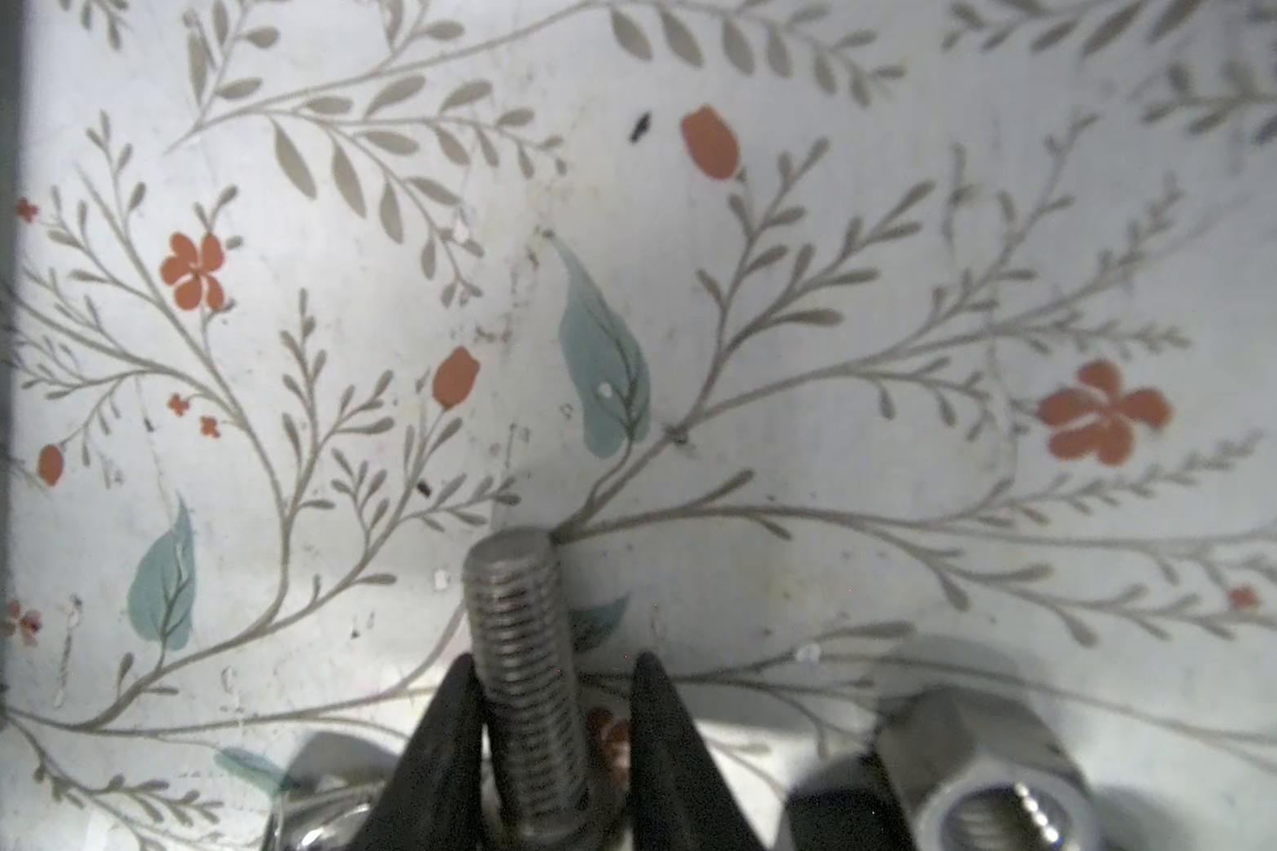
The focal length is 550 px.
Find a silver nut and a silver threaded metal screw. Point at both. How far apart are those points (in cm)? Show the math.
Silver nut: pixel (979, 768), depth: about 7.7 cm
Silver threaded metal screw: pixel (518, 639), depth: about 8.2 cm
Offset across the image: about 6.7 cm
Depth offset = 8.2 - 7.7 = 0.5 cm
Total distance = sqrt(offset across the image^2 + depth offset^2) = sqrt(6.7^2 + 0.5^2) = 6.7 cm
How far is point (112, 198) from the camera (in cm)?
9.2
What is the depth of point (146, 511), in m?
0.105
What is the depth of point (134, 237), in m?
0.093
